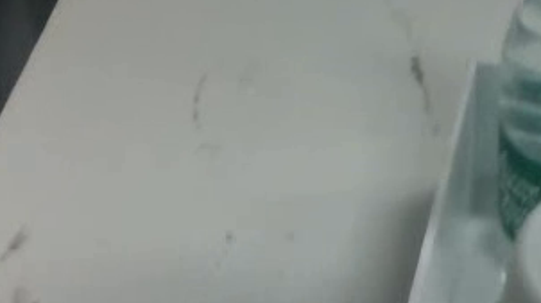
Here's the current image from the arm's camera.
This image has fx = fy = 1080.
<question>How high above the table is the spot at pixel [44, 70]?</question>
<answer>Its height is 0.0 centimetres.</answer>
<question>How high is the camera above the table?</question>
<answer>The camera is at 39.8 centimetres.</answer>
